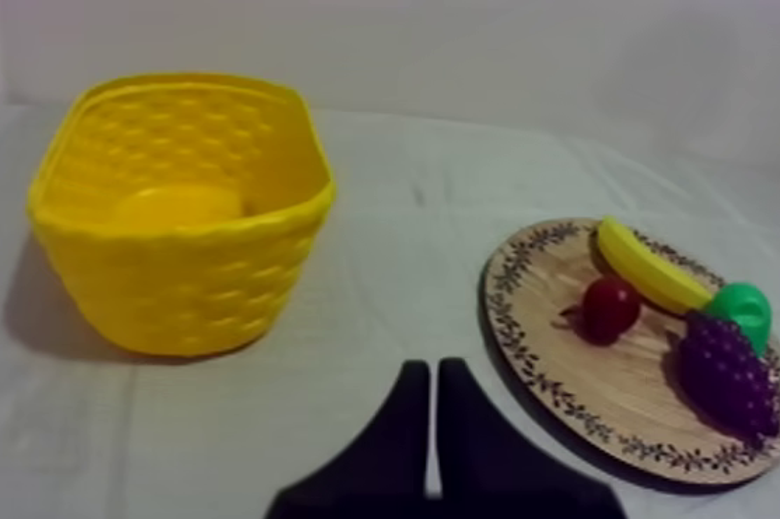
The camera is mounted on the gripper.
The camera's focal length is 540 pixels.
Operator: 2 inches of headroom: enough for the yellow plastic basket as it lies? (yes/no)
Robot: No
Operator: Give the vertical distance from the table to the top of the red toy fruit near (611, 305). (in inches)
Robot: 1.8
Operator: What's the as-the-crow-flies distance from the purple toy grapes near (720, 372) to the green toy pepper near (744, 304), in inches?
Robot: 3.4
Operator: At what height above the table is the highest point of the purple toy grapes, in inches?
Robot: 2.1
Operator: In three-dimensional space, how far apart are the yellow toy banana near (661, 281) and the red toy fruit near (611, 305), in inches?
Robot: 3.7
